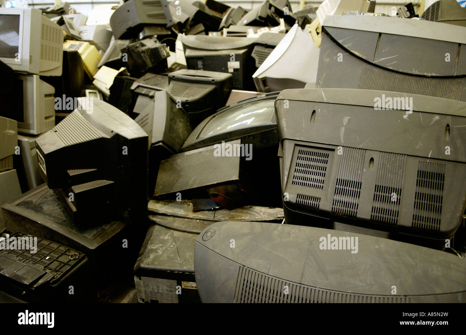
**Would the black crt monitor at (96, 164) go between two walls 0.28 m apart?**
no

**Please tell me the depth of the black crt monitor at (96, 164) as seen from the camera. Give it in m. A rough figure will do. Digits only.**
1.3

